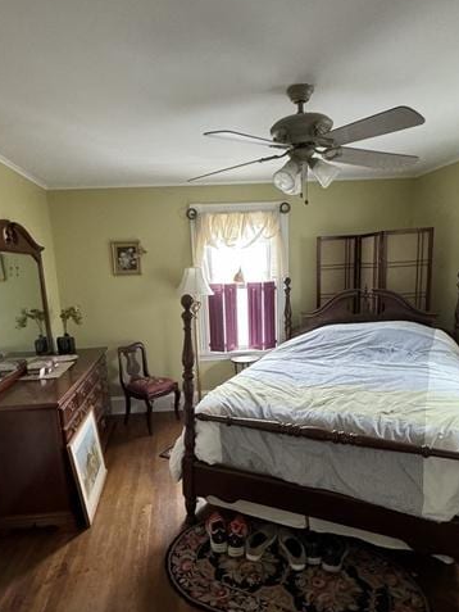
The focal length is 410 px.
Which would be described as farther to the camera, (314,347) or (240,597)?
(314,347)

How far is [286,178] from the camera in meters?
2.36

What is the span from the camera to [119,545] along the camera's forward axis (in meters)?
2.26

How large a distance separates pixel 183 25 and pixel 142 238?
9.18 ft

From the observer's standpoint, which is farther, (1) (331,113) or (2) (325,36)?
(1) (331,113)

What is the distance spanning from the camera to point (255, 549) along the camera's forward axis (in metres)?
2.13

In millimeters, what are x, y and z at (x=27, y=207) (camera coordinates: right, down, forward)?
(-1756, -832, 3563)

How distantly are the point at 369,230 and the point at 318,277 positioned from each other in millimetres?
807

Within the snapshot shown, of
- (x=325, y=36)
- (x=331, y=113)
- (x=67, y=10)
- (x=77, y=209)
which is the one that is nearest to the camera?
(x=67, y=10)

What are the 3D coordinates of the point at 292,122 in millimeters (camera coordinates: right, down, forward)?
(305, -885, 2142)

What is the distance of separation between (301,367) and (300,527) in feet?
4.24

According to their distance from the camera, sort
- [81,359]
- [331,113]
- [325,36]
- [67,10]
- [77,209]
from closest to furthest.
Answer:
[67,10] → [325,36] → [331,113] → [81,359] → [77,209]

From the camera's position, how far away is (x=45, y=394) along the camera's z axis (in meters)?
2.52

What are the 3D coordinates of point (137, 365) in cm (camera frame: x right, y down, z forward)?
(-96, 63, 414)

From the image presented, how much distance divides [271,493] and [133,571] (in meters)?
0.87

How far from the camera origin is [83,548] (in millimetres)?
2247

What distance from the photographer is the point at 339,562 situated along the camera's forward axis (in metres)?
2.03

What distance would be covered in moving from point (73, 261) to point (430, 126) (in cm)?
331

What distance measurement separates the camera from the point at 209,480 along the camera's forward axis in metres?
2.28

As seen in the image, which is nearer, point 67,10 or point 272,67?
point 67,10

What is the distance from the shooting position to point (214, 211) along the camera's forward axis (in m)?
4.36

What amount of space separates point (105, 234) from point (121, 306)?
75 cm

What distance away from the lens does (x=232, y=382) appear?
2.74 metres
